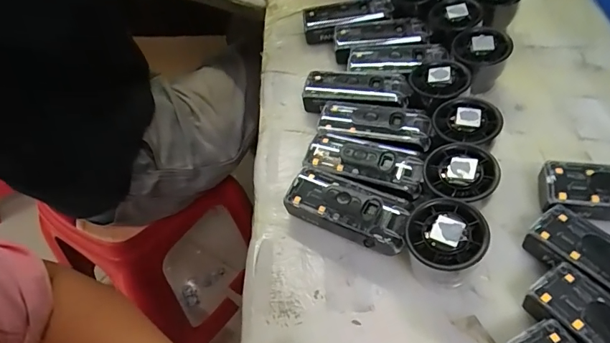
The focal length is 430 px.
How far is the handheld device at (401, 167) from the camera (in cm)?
38.8
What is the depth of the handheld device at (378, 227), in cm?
36.0
